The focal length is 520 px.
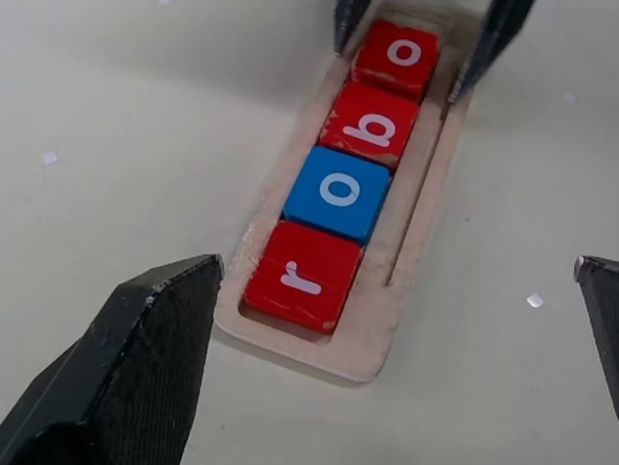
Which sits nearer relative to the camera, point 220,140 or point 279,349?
point 279,349

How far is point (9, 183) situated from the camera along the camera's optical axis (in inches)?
7.93

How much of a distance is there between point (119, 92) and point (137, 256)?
75 millimetres

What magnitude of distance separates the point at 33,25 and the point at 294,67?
11.6 cm

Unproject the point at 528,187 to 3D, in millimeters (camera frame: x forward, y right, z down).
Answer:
(195, 85, -17)

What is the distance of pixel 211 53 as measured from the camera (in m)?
0.228

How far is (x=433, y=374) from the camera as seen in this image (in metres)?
0.165

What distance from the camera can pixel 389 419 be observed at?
160 millimetres

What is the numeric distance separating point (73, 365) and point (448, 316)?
13.3cm

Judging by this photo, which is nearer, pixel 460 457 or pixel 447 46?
pixel 460 457

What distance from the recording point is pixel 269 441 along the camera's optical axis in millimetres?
159

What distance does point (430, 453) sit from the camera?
0.155 meters

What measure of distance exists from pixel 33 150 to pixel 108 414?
6.89 inches

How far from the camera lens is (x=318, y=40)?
230mm

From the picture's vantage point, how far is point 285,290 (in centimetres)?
17.0

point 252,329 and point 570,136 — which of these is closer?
point 252,329

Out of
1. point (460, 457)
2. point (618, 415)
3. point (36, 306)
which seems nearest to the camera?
point (618, 415)

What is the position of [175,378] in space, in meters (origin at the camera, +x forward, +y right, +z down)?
(0.080, -0.020, 0.022)

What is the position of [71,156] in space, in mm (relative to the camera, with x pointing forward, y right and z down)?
(206, -91, -29)

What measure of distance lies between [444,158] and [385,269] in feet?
0.173

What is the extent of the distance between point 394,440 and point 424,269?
0.059m

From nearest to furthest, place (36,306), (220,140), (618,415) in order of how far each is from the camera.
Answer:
(618,415), (36,306), (220,140)

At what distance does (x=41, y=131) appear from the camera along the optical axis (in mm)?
211
